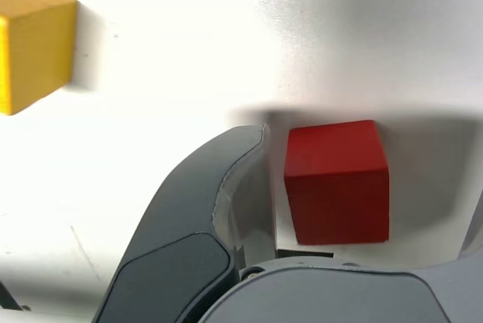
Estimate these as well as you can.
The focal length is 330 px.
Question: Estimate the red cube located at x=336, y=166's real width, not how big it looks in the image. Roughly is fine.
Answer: around 4 cm

